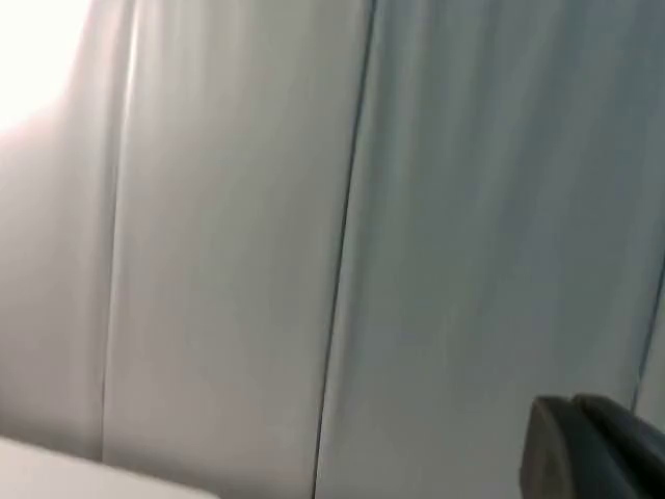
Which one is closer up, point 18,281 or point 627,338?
Pretty sure it's point 627,338.

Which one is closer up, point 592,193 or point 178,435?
Pretty sure it's point 592,193.

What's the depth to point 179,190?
It's 822 mm away.

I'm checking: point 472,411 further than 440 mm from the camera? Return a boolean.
True

